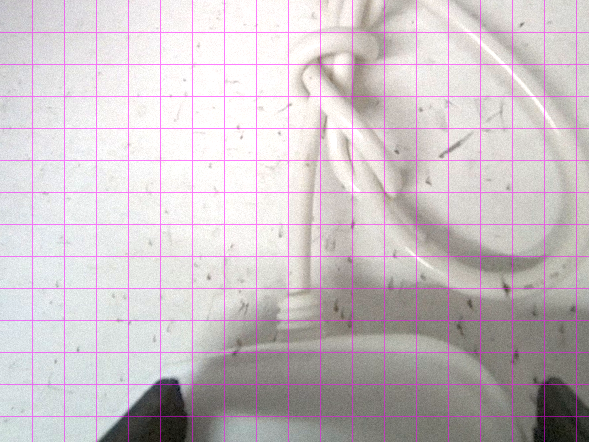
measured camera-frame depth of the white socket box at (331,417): 0.096 metres.
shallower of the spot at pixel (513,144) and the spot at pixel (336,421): The spot at pixel (336,421).
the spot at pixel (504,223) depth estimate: 0.116 metres.
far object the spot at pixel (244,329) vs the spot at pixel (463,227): The spot at pixel (244,329).
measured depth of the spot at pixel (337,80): 0.124 metres.
